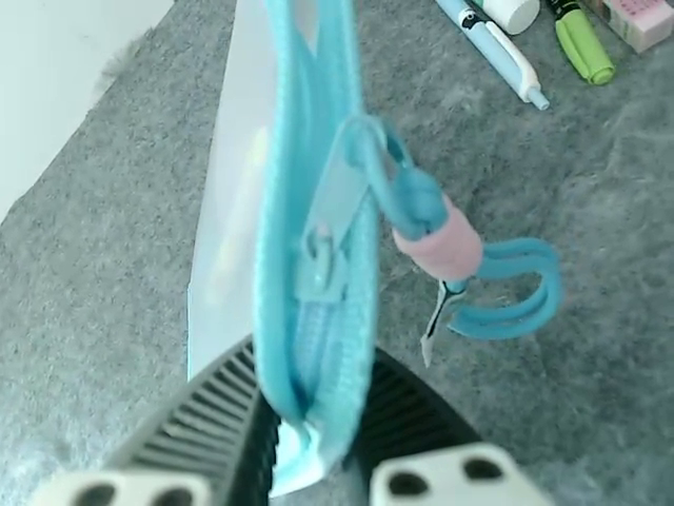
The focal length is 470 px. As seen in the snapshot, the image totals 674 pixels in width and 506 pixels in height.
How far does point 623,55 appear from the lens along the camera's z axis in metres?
0.217

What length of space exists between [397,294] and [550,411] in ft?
0.264

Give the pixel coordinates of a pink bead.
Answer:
[441, 246]

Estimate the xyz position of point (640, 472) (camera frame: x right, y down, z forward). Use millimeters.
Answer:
(111, 79, 172)

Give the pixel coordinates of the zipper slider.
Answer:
[321,265]

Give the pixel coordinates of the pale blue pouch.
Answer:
(237, 211)

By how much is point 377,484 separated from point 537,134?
0.197m

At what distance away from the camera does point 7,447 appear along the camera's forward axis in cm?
32.3

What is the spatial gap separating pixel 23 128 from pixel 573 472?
45.4 cm

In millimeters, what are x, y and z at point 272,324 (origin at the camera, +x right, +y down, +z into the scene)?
(-13, 14, 96)

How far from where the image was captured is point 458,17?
10.14 inches

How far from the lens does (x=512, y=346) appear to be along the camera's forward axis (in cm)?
20.1

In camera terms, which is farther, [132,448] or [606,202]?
[606,202]

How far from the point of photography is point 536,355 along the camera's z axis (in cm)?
19.7

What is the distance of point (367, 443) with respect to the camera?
0.087 m

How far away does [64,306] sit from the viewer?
0.340 meters

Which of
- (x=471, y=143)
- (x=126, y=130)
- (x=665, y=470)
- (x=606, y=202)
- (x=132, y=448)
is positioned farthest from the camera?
(x=126, y=130)

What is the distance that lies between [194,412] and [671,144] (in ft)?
0.696

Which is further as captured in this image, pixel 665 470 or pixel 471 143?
pixel 471 143

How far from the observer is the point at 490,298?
211mm
